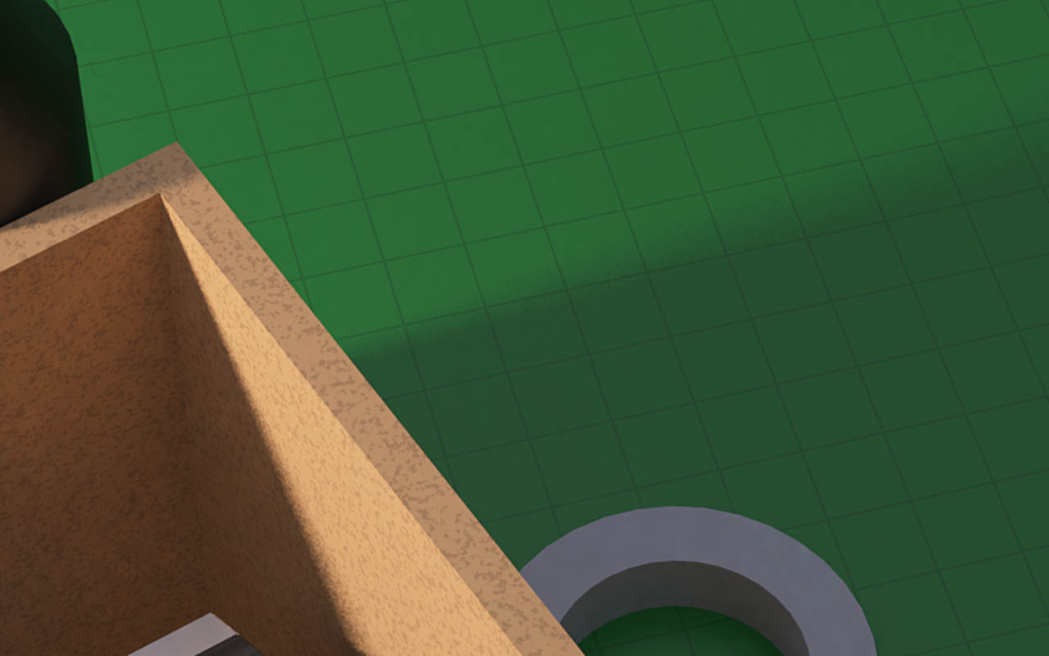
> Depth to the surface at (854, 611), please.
1.190 metres
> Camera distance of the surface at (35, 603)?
1.130 metres
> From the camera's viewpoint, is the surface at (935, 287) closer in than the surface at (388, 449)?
no
